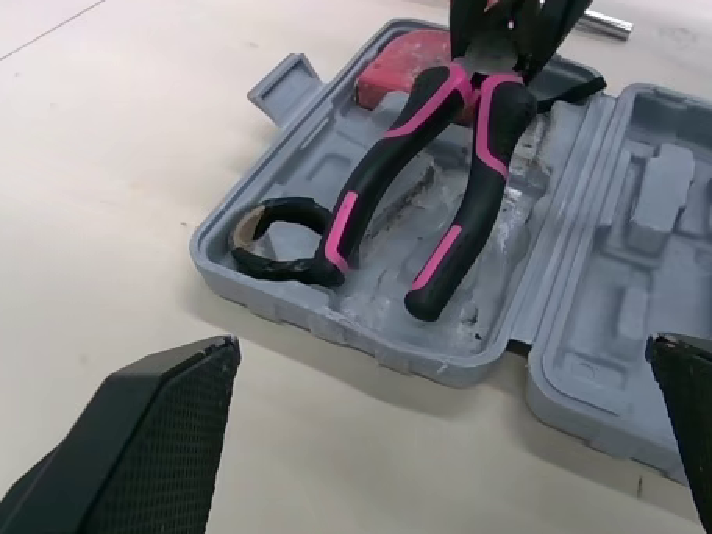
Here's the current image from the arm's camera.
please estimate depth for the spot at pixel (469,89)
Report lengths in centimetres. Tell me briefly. The spot at pixel (469,89) has a depth from the camera of 23.9 centimetres.
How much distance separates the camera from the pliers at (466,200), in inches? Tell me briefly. Seen from the camera, the pliers at (466,200) lies at a depth of 8.2 inches.
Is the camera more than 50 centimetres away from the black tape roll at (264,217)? no
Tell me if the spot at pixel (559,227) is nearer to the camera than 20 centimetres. no
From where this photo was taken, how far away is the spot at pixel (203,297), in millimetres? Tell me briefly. Along the camera's viewing axis, the spot at pixel (203,297) is 234 millimetres out.
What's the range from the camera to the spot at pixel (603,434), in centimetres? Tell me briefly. Relative to the camera, the spot at pixel (603,434) sits at a depth of 18.0 centimetres.
